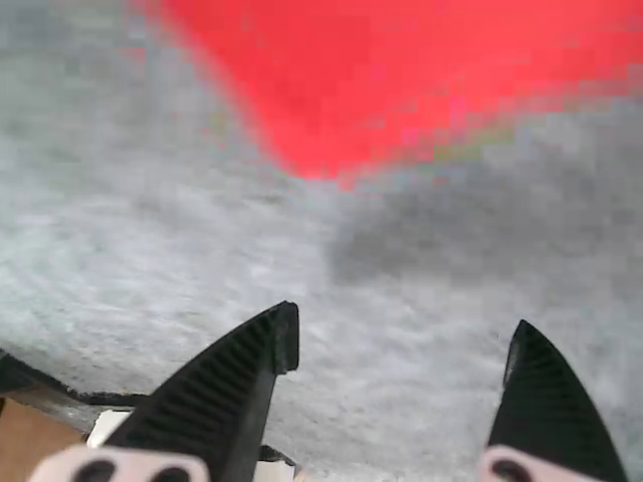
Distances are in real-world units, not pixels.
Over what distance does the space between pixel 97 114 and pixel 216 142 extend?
2.8 centimetres

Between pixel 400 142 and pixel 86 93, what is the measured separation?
72 millimetres

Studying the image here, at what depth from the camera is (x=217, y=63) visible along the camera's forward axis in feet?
0.312

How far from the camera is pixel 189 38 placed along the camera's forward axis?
9.2cm

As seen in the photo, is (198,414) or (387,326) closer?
(198,414)

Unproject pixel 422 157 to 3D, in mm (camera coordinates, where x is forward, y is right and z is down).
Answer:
(103, 24, -18)

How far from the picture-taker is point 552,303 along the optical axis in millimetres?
128

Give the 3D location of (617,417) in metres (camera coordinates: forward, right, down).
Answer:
(0.163, 0.107, 0.065)

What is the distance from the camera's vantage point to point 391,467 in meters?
0.222

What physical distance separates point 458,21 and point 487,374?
117 millimetres

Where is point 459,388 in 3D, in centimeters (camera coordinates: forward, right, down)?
(16.5, 5.1, 5.5)

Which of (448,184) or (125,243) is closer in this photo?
(448,184)

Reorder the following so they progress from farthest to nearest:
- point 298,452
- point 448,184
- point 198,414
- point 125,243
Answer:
1. point 298,452
2. point 125,243
3. point 448,184
4. point 198,414

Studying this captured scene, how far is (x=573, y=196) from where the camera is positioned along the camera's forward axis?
0.342ft

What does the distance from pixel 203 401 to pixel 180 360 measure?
99 millimetres

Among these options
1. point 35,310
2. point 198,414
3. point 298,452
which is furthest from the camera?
point 298,452

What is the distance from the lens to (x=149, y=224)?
0.424ft

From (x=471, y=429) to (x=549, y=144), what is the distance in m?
0.132

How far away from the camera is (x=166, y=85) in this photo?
0.328 feet

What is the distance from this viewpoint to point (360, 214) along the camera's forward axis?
0.117 metres

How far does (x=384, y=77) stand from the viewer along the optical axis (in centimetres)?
9.2

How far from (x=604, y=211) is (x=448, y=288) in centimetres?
4.3

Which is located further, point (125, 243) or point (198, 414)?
point (125, 243)
